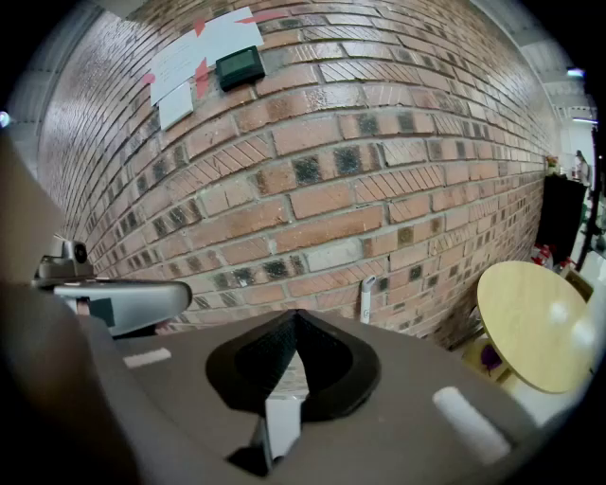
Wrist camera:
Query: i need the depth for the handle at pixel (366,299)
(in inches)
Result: 13.7 inches.
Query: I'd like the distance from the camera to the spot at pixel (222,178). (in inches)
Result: About 9.5 inches from the camera.
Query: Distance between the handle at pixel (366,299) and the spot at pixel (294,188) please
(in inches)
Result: Somewhere around 12.9 inches.
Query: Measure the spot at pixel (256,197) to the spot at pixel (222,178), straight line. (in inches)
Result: Roughly 3.0 inches in a straight line.
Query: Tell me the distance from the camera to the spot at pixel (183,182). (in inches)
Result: That's 9.4 inches.
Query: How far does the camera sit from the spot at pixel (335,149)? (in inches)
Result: Approximately 9.0 inches.
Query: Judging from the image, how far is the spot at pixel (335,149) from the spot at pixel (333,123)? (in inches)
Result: About 1.9 inches.
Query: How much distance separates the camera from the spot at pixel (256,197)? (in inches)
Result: Close to 10.1 inches.
